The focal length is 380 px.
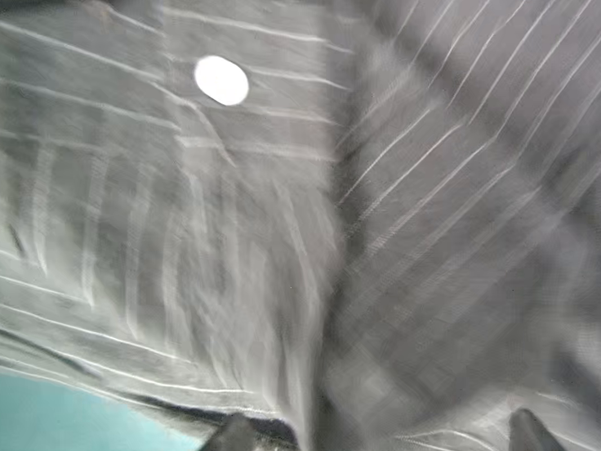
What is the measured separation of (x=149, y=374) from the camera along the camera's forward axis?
8.36 inches

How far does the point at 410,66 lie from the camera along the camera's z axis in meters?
0.150

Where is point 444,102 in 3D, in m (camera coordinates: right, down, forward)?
(0.060, -0.048, 0.148)

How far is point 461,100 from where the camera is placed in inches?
5.78

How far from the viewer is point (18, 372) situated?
0.803ft

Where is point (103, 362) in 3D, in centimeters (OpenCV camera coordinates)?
(-9.9, 6.7, 22.1)

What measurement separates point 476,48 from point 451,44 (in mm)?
11

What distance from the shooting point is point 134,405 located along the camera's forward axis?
0.729 feet

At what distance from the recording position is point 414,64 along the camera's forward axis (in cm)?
15.0

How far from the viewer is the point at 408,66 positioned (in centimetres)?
15.0

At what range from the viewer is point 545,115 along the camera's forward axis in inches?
5.57

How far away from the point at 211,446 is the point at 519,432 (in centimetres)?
6.8

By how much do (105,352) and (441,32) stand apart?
0.721 ft

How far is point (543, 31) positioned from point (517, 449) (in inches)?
5.75

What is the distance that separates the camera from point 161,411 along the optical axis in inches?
8.54

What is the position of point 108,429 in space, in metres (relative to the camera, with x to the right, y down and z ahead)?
(-0.101, 0.104, 0.230)
